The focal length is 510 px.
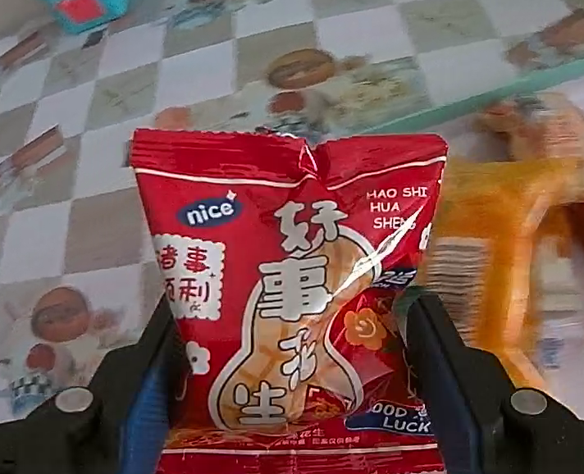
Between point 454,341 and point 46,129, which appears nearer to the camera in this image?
point 454,341

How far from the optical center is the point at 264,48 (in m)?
0.366

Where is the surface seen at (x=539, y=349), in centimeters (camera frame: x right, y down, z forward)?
(10.5, 5.1, 19.5)

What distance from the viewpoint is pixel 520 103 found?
24.7cm

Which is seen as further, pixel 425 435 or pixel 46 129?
pixel 46 129

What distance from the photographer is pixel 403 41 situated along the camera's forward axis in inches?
13.24

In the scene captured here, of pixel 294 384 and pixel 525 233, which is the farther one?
pixel 525 233

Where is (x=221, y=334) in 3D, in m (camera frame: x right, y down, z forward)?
(-0.013, 0.019, 0.094)

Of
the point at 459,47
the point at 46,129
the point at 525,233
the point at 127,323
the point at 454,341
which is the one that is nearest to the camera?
the point at 454,341

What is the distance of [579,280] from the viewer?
0.235 metres

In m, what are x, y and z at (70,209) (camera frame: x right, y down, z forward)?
(-0.163, -0.017, 0.345)

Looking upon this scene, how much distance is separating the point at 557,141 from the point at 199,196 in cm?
18.7

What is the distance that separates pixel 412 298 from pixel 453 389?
33mm

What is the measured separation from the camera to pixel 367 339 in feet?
0.333

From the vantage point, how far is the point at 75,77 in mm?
412

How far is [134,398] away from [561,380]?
216 millimetres

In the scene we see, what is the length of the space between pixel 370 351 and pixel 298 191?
0.036 m

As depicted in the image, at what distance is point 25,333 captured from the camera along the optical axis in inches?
12.14

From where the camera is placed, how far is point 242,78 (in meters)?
0.357

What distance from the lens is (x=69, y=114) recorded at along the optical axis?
0.392 meters

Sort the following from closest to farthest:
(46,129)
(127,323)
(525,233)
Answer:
(525,233)
(127,323)
(46,129)

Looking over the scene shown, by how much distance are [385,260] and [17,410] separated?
294 mm
